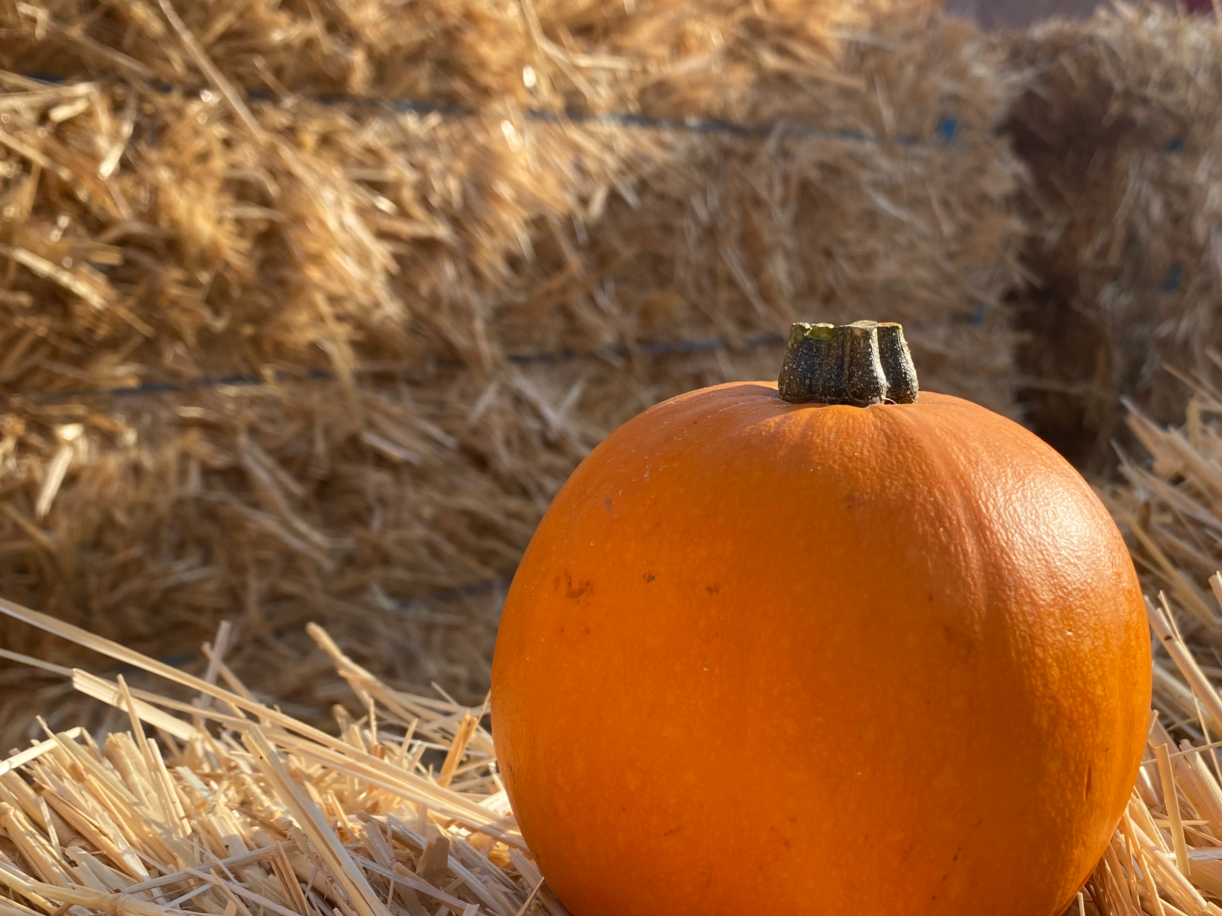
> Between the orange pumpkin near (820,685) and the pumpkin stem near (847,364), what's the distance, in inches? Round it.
3 inches
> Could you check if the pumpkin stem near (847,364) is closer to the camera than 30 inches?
Yes
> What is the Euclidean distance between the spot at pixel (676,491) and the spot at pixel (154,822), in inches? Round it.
7 inches
